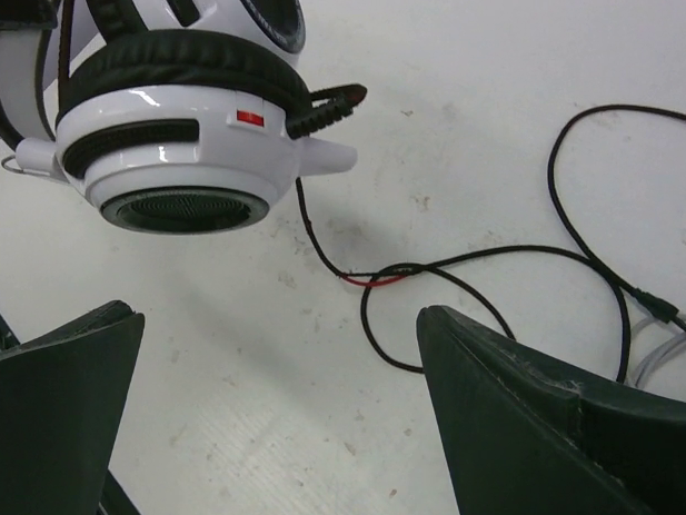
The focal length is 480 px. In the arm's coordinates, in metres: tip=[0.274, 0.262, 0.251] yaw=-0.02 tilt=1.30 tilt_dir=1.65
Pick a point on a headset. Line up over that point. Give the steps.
Headset: pixel (180, 144)
Where the gripper would land: (389, 403)
Error right in the picture ≈ -0.027 m
Error up in the picture ≈ 0.054 m
Picture right, in the arm's axes = (cos(yaw), sin(yaw)) = (cos(-0.02), sin(-0.02)) = (1.000, -0.020)
Picture up, in the arm's axes = (-sin(yaw), cos(yaw)) = (0.020, 1.000)
Move = error right × picture right + error up × picture up = -0.027 × (1.000, -0.020) + 0.054 × (0.020, 1.000) = (-0.026, 0.055) m
Target = tip + move = (0.274, 0.262) + (-0.026, 0.055) = (0.248, 0.317) m
Distance to move = √((-0.026)² + 0.055²) = 0.061 m
Lined up before the move (within 0.02 m)? 0.061 ≥ 0.02, so no
